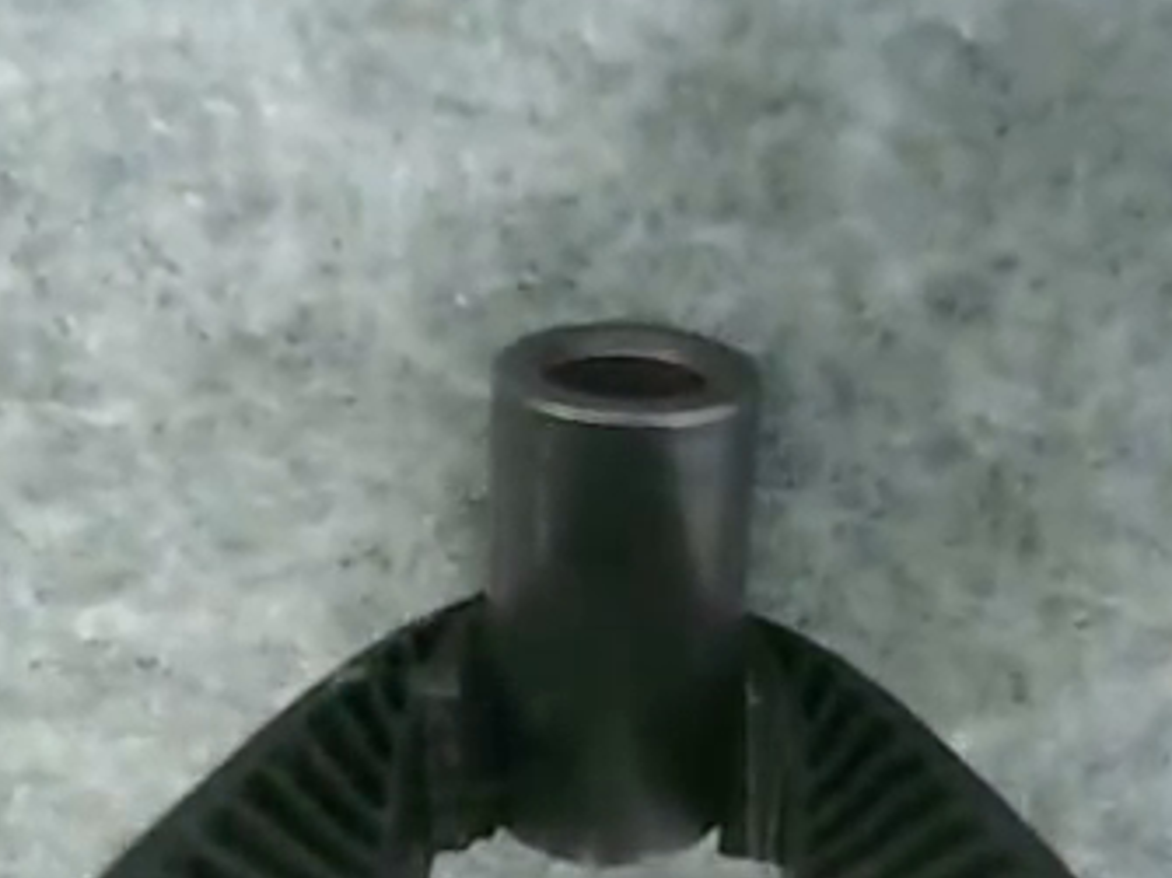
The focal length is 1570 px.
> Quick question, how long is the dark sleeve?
4.0 cm
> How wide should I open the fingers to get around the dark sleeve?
1.8 cm
